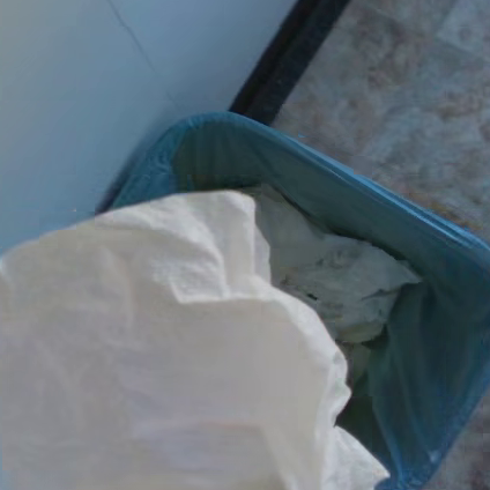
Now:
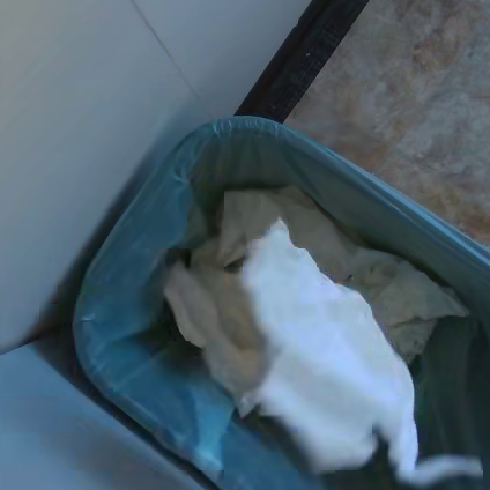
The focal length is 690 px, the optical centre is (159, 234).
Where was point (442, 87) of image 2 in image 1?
[396, 102]
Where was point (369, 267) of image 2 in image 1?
[336, 251]
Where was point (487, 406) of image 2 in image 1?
[434, 348]
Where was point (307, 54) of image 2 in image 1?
[278, 81]
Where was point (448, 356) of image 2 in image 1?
[406, 318]
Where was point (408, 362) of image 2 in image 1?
[376, 331]
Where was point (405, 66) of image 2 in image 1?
[362, 86]
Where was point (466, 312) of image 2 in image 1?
[419, 279]
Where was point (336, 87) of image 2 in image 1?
[305, 107]
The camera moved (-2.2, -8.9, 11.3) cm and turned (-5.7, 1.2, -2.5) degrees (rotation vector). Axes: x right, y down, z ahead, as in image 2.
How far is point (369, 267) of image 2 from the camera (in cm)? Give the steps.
Same point in image 1: (336, 251)
Lens distortion: small
Without the rotation = (336, 251) rotated by (5.7, -1.2, 2.5) degrees = (322, 190)
Parallax in y = 190 - 267 = -77 px
Pixels from centre = 190 - 234 = -44 px
Depth = (focal length * move down - pixels from centre * move ahead) / parallax = (690 * (-8.9) - (-44) * 11.3) / (-77) = (-6141 - (-497.2)) / (-77) = -5643.8 / (-77) = 73.3 cm
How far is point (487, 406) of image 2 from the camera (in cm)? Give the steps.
Same point in image 1: (434, 348)
Lens distortion: too large to triangulate
Estimated depth: about 58.6 cm
